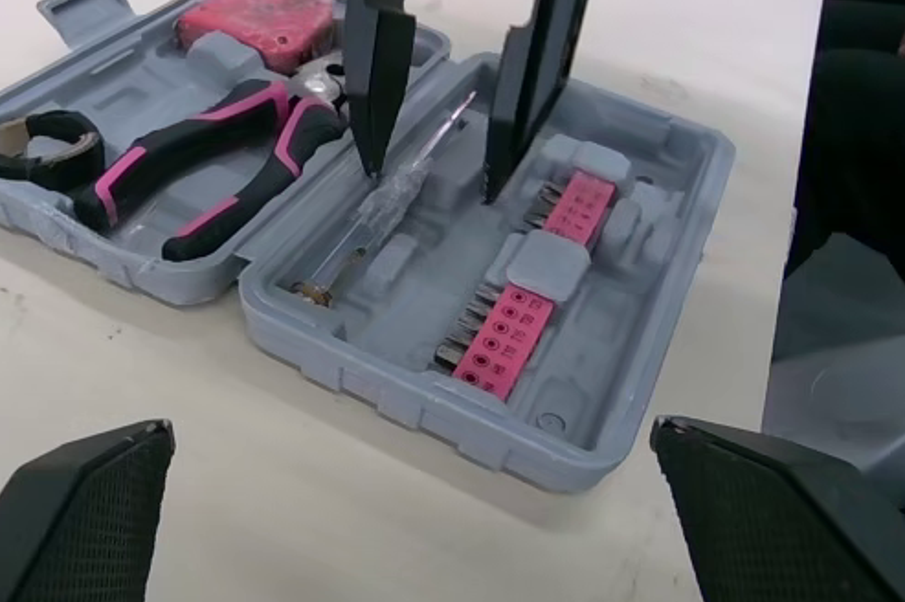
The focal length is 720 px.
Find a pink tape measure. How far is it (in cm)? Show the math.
Location: (256, 19)
Opposite edges: (197, 4), (331, 38)
Apparent size = √((331 - 197)² + (38 - 4)²) = 138 px
Actual size ≈ 6.2 cm
Depth = focal length · actual size / apparent size = 720 · 6.2 / 138 = 32.3 cm
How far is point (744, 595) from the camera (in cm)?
8.0
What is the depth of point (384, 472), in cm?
19.4
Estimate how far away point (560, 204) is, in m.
0.26
